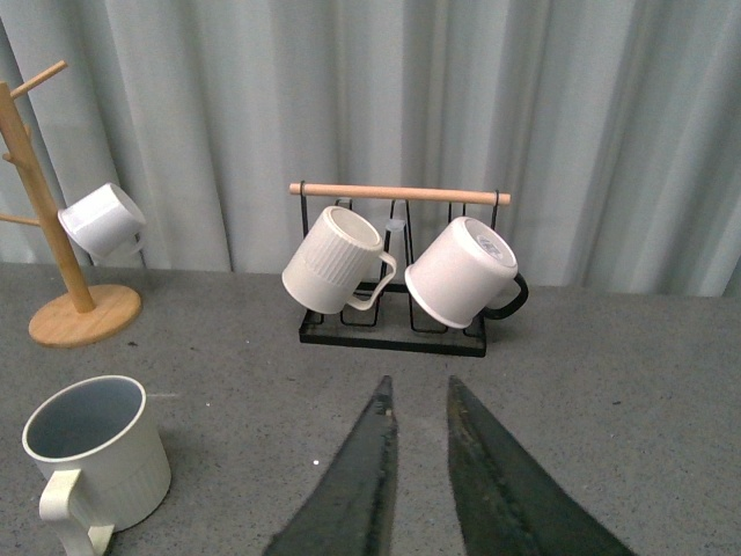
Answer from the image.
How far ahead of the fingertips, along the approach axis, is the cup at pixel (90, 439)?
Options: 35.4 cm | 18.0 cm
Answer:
18.0 cm
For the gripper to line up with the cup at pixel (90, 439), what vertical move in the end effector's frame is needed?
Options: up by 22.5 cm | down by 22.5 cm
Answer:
down by 22.5 cm
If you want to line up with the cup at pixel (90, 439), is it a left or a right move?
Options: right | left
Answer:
left
